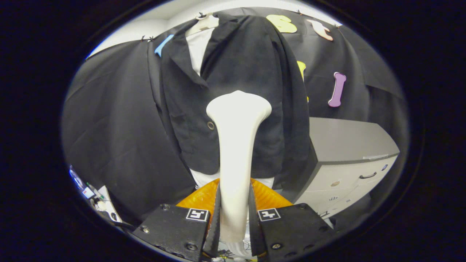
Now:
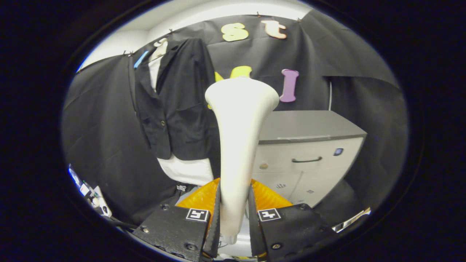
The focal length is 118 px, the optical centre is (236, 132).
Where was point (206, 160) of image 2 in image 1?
[272, 178]
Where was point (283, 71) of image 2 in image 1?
[335, 74]
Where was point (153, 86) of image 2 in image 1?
[196, 68]
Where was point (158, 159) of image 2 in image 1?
[193, 171]
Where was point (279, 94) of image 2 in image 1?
[329, 98]
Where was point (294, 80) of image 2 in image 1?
[342, 85]
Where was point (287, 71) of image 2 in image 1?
[338, 74]
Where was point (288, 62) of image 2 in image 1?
[338, 65]
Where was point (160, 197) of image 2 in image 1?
[176, 198]
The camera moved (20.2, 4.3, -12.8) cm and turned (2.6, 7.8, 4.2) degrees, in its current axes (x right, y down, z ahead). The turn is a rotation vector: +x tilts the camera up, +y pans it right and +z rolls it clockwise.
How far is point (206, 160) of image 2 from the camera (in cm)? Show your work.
Match in image 1: (272, 178)
Lens distortion: too large to triangulate
Depth ≈ 46.3 cm
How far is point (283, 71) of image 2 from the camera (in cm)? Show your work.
Match in image 1: (335, 74)
Lens distortion: too large to triangulate
Depth ≈ 68.8 cm
